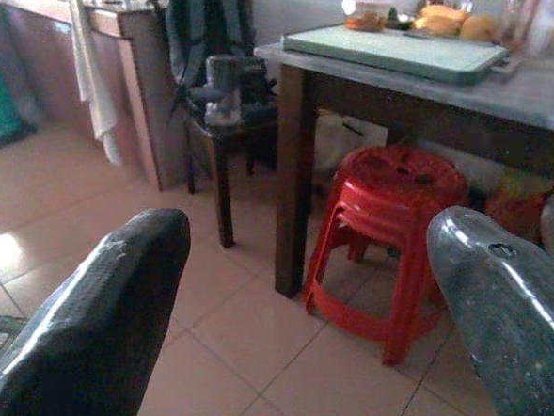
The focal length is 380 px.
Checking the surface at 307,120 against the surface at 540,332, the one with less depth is the surface at 540,332.
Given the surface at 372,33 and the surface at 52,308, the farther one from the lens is the surface at 372,33.
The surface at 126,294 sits 0.07 meters from the camera.
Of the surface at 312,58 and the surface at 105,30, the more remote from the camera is the surface at 105,30.
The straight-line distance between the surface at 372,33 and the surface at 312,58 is 0.20 meters.
